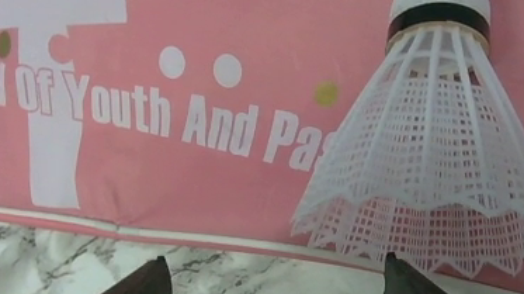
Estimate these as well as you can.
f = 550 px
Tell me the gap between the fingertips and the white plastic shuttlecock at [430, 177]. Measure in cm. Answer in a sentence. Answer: The distance separating the white plastic shuttlecock at [430, 177] from the fingertips is 5.3 cm.
